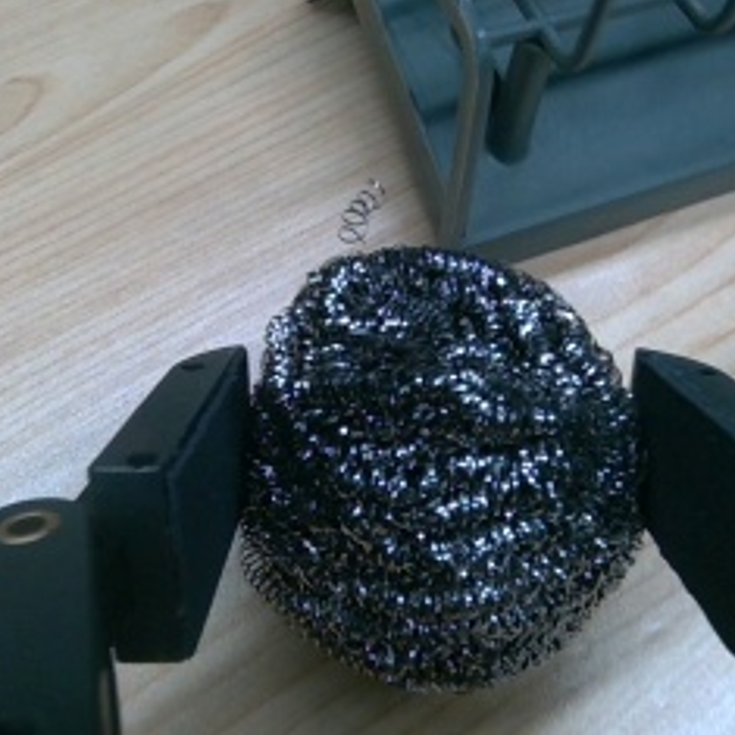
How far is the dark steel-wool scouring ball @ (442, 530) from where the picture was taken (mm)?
Around 73mm.

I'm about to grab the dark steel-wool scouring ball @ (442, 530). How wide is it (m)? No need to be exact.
Around 0.05m.

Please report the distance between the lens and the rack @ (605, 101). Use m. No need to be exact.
Around 0.14m.

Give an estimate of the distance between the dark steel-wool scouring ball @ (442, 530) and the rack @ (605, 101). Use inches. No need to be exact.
Around 4in.

